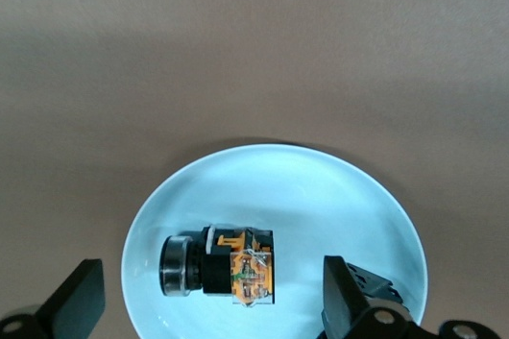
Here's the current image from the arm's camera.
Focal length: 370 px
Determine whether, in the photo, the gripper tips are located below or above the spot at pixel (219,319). Above
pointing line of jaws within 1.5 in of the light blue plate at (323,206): No
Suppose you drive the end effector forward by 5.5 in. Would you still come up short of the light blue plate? No
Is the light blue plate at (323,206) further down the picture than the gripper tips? No
